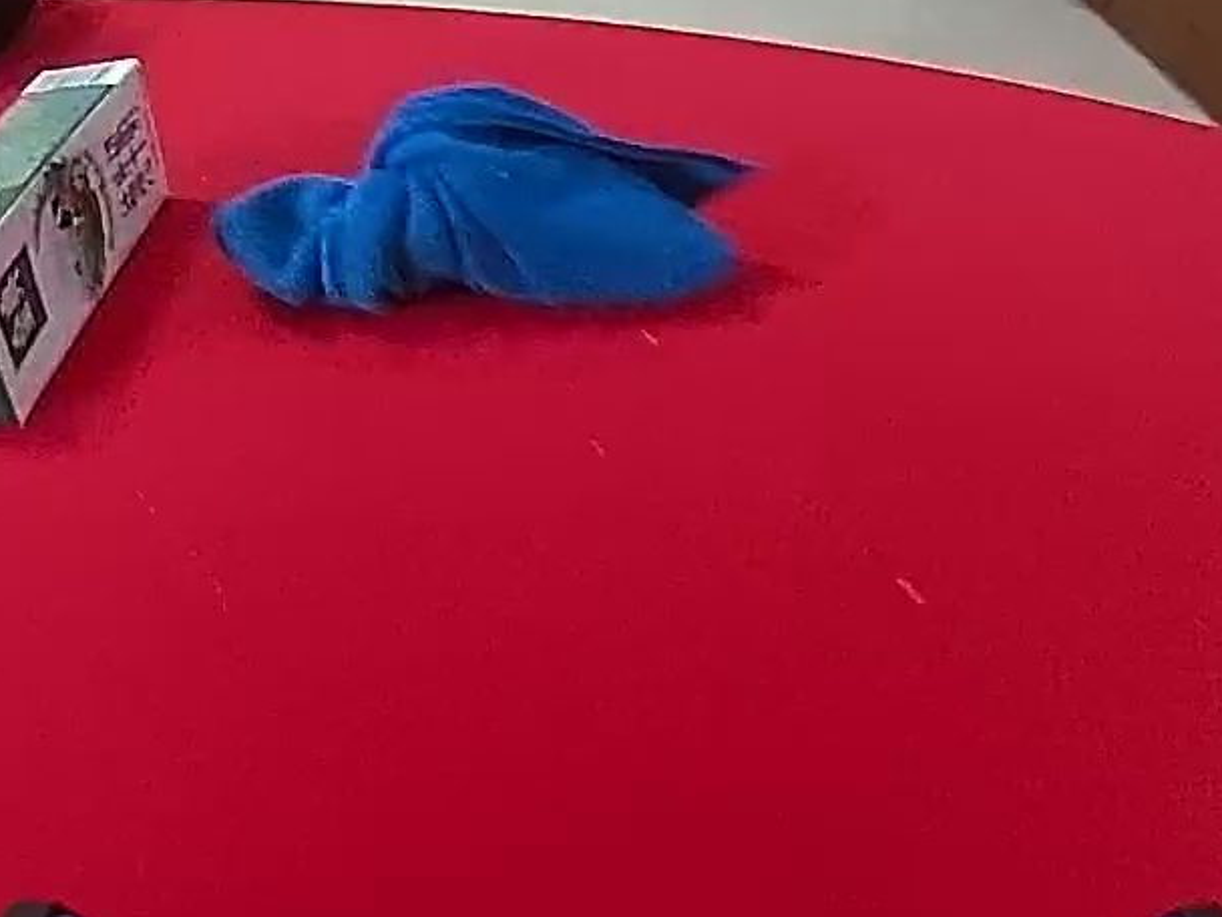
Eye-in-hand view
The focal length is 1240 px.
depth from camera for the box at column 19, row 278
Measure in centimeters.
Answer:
30.2 centimeters
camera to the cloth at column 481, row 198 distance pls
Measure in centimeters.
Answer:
30.5 centimeters
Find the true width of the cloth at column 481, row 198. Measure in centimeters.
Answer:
5.7 centimeters
